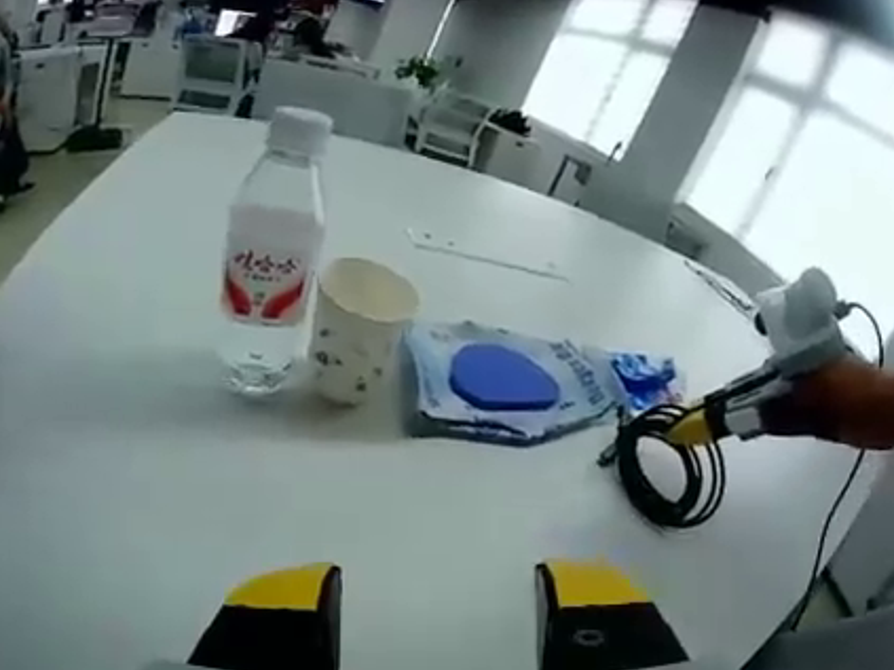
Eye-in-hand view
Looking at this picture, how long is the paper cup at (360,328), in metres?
0.097 m.
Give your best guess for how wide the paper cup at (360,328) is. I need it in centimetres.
5.2 cm.
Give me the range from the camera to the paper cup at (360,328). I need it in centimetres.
25.0 cm.
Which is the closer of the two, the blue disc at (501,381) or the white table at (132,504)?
The white table.
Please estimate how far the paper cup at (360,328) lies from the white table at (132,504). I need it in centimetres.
16.1 cm.
